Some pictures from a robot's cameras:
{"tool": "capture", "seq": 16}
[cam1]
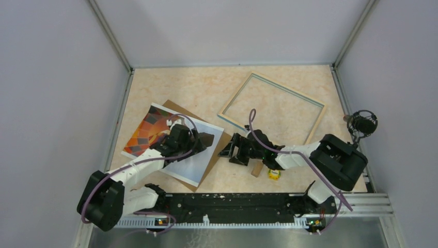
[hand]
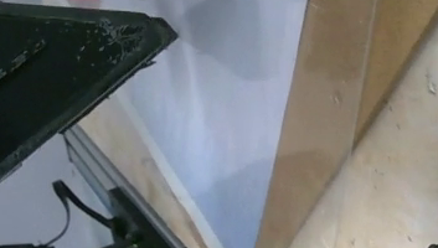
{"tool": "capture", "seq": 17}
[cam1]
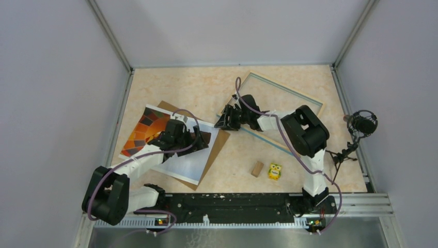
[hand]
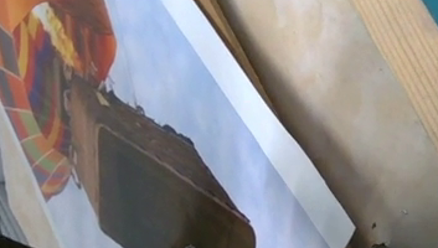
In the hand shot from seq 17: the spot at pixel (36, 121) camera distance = 413 mm.
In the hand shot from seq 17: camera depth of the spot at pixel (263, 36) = 167 mm.
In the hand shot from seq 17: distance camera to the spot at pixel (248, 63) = 174 mm.
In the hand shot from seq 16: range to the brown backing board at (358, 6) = 153 mm.
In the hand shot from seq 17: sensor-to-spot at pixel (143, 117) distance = 246 mm.
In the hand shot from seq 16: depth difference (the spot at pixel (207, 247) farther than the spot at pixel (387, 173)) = 165 mm.
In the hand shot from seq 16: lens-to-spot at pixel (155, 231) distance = 439 mm.
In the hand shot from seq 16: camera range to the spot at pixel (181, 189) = 342 mm.
